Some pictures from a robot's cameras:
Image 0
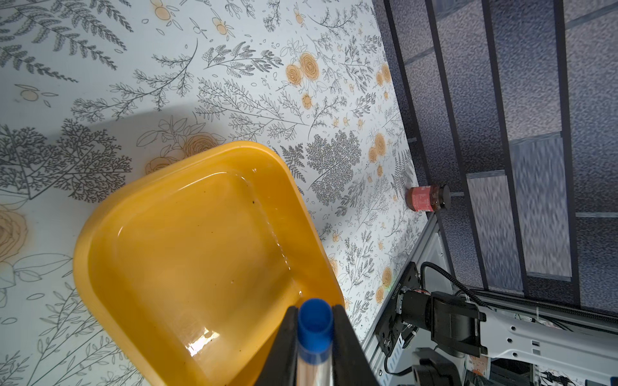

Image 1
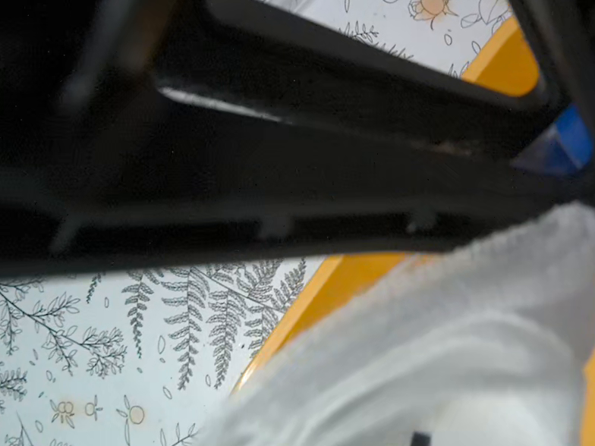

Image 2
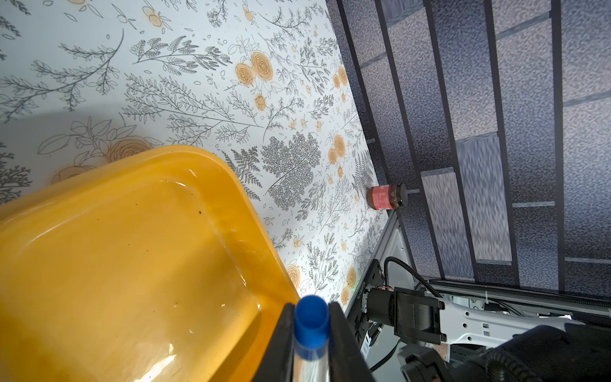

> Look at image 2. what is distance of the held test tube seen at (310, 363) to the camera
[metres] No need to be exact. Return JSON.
{"value_m": 0.08}
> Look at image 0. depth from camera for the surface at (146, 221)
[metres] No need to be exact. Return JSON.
{"value_m": 0.19}
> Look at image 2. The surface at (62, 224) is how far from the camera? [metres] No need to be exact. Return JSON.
{"value_m": 0.16}
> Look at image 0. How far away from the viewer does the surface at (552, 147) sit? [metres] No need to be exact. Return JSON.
{"value_m": 0.45}
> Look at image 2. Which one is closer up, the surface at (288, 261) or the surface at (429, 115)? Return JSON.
{"value": "surface at (288, 261)"}
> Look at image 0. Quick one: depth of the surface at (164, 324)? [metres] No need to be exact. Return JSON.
{"value_m": 0.19}
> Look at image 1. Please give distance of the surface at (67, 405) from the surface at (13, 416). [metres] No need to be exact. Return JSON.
{"value_m": 0.03}
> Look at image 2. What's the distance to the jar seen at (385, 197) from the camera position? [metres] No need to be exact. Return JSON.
{"value_m": 0.50}
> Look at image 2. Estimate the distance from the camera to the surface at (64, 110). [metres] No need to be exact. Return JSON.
{"value_m": 0.16}
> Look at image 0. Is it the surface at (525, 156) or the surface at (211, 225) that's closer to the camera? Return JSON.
{"value": "surface at (211, 225)"}
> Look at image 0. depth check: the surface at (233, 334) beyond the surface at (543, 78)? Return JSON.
{"value": false}
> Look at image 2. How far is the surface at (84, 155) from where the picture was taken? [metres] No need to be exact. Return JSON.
{"value_m": 0.17}
